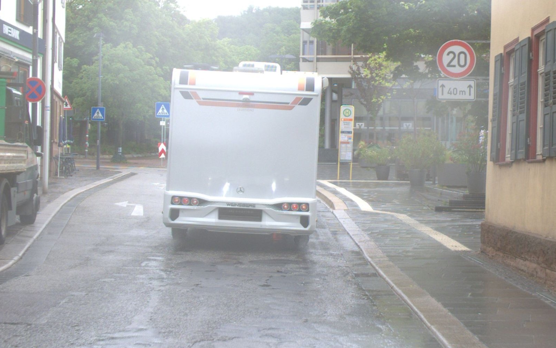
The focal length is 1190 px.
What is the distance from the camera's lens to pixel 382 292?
13.1m

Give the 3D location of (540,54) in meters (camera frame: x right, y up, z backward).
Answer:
(3.95, 1.79, -17.85)

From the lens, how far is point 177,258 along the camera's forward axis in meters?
16.8

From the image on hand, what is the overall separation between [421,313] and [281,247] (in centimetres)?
616

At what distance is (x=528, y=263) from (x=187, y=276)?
4277 mm

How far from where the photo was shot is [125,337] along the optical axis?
935cm

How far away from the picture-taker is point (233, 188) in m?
17.1

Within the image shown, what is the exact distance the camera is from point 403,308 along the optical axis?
1164cm

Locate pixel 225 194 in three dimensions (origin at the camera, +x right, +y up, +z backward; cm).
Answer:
(-75, -29, -1710)

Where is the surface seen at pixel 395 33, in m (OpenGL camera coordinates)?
(2.46, 2.94, -24.91)

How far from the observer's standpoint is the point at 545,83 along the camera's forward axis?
47.8 ft

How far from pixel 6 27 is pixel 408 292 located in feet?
73.7

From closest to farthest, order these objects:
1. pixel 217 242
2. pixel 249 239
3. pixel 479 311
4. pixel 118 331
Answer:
pixel 118 331
pixel 479 311
pixel 249 239
pixel 217 242

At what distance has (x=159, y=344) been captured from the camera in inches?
357

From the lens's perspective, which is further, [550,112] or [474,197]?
[474,197]

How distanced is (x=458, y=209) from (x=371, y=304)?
59.2 ft

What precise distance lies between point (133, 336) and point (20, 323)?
1217 millimetres

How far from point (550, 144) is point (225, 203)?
487cm

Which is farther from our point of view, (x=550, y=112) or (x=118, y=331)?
(x=550, y=112)

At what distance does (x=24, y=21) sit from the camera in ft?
115

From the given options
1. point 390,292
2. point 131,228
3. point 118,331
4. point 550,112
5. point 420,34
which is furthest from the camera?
point 420,34

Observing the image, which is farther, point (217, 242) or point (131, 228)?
point (131, 228)

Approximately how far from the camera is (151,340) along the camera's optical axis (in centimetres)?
913
